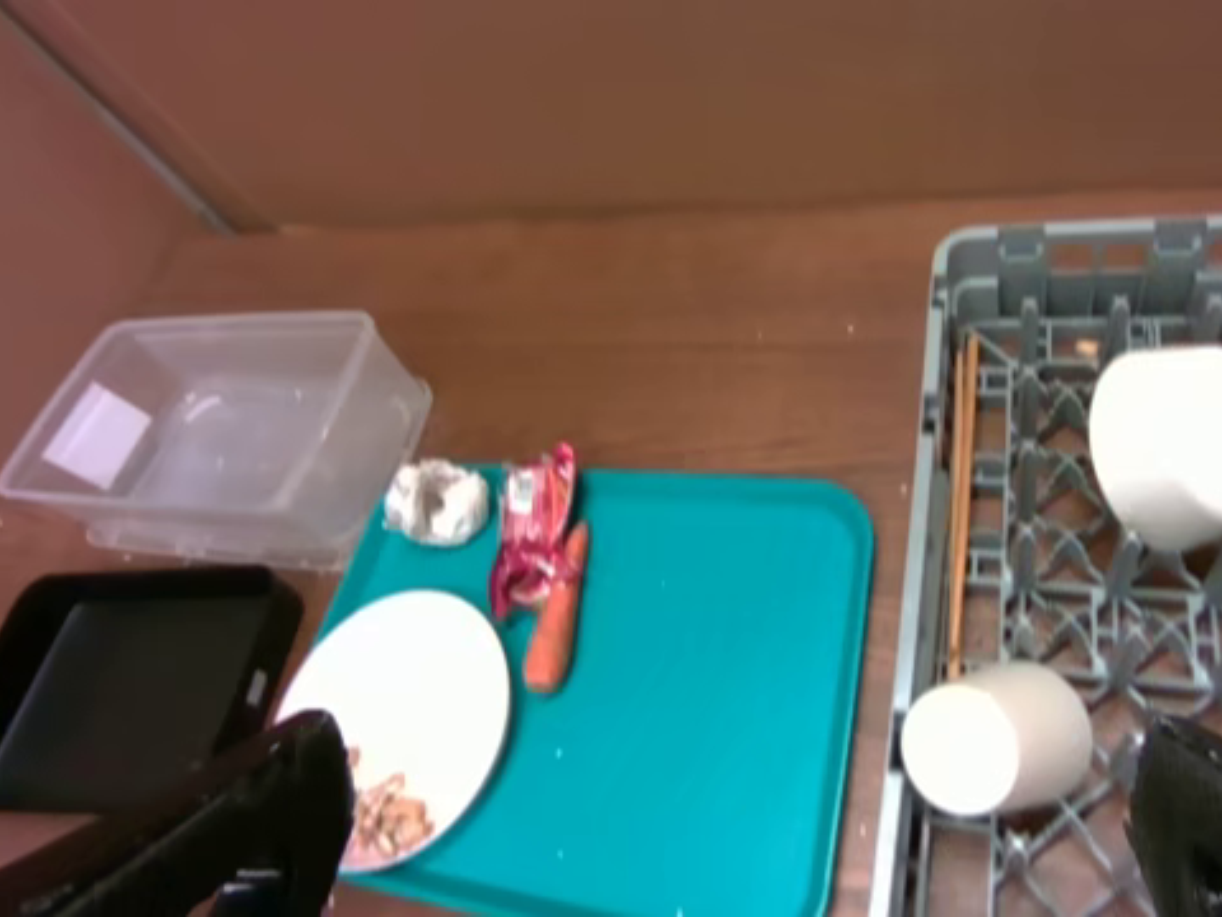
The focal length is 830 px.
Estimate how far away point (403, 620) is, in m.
0.61
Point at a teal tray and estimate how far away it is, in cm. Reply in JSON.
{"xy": [658, 806], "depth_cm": 50.8}
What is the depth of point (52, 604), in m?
0.72
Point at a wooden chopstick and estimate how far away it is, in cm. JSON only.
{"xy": [968, 360], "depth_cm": 58.8}
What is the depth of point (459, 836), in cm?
53.1
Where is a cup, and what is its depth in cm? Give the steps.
Position in the image: (1190, 421)
Edge pixels: (1174, 348), (1206, 541)
Size in the image = √((1206 − 1174)² + (541 − 348)²) = 196 px
Actual size ≈ 10.6 cm
Depth = focal length × actual size / size in the image = 830 × 10.6 / 196 = 44.9 cm
